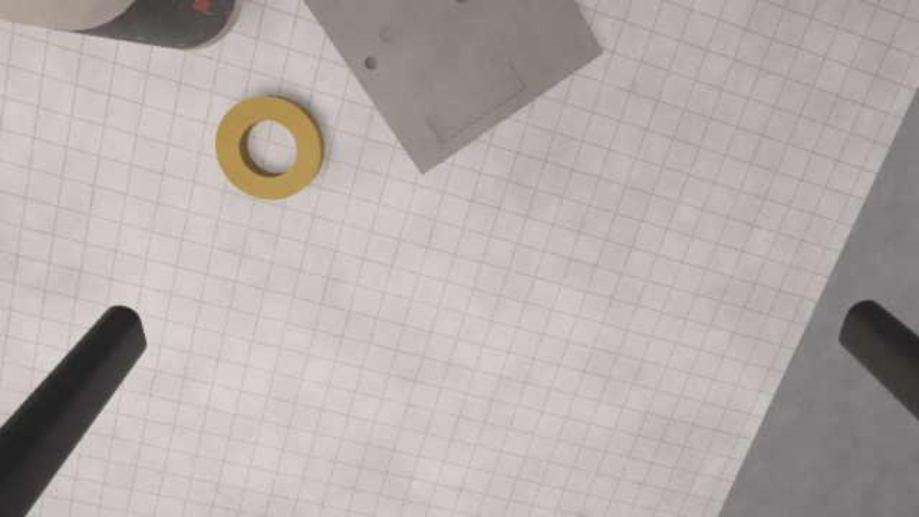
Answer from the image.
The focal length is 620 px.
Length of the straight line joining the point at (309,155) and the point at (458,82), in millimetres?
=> About 95 millimeters.
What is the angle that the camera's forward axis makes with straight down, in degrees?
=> About 16 degrees.
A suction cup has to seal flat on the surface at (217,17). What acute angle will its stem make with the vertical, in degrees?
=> About 90 degrees.
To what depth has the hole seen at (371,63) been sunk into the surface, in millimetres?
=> About 8 millimeters.
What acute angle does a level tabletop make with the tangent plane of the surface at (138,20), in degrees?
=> About 90 degrees.
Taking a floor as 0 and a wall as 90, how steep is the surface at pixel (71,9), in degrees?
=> About 65 degrees.
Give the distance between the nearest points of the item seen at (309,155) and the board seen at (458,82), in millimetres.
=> About 34 millimeters.
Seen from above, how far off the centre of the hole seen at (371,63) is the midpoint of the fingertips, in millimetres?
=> About 61 millimeters.
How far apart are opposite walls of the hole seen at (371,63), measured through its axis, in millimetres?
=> About 7 millimeters.
